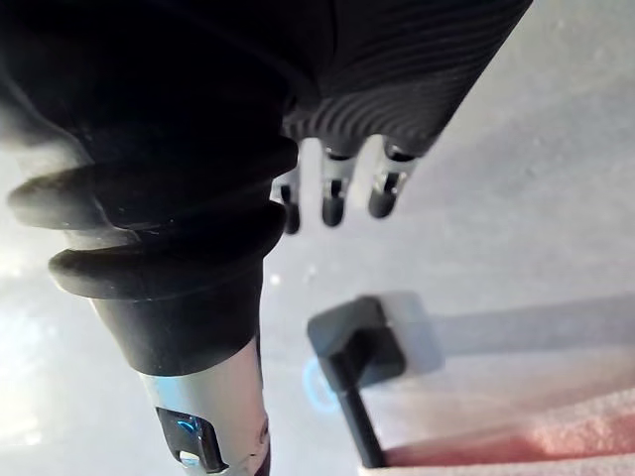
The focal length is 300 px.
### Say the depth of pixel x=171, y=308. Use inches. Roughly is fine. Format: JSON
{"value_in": 3}

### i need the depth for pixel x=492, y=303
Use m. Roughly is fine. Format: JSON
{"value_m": 0.23}

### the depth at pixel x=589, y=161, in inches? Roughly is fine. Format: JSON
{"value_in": 8}

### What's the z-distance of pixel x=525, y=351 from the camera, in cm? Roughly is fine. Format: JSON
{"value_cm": 23}

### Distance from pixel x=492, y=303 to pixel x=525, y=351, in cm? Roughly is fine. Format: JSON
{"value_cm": 4}

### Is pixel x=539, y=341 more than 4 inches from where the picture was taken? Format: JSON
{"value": true}

